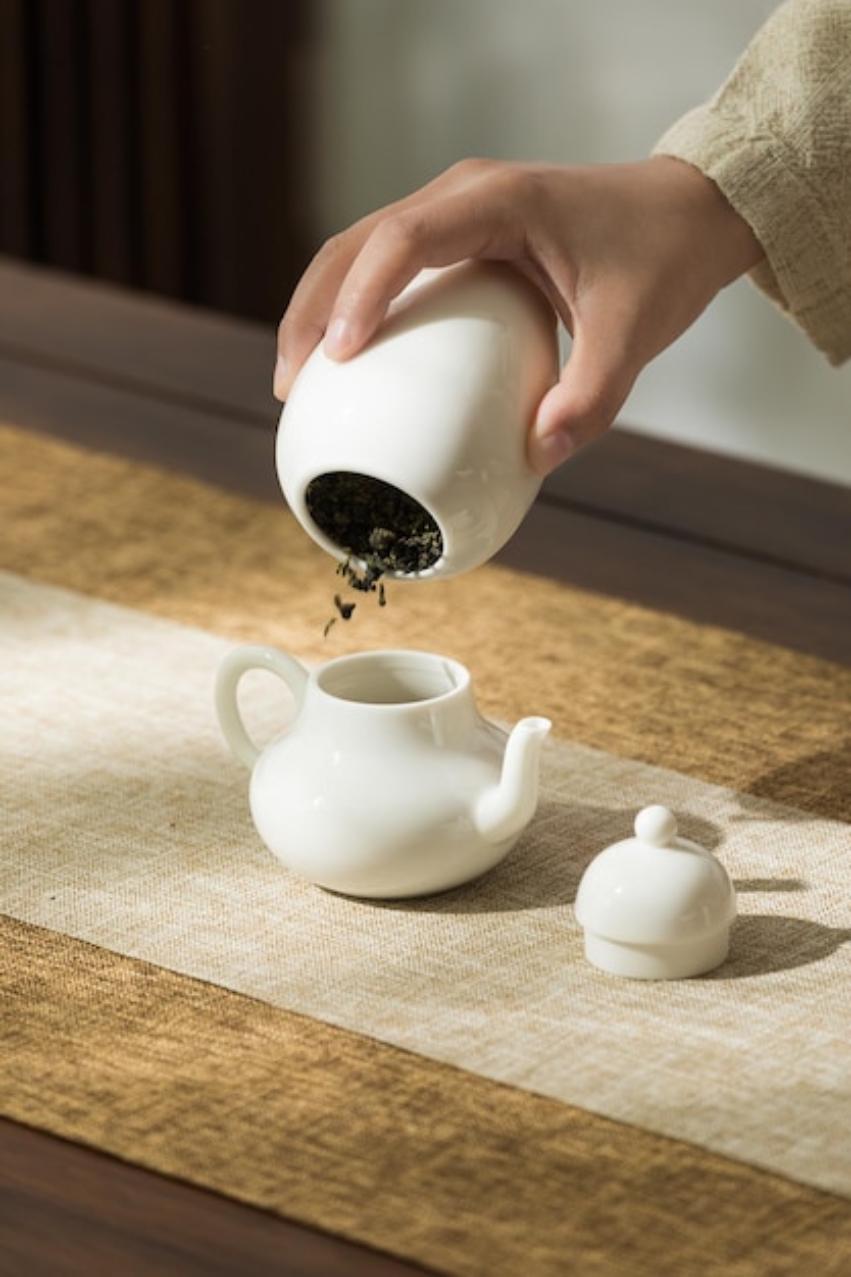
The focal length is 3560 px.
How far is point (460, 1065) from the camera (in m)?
1.094
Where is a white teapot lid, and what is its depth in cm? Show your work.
Position in the image: (656, 904)
Opposite edges: (649, 806), (662, 978)
Apparent span = sqrt((662 - 649)^2 + (978 - 806)^2) = 172 px
Real span: about 5.5 cm
Depth = focal length * real span / apparent span = 3560 * 5.5 / 172 = 113.8 cm
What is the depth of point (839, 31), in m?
1.327
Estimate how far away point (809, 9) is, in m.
1.331
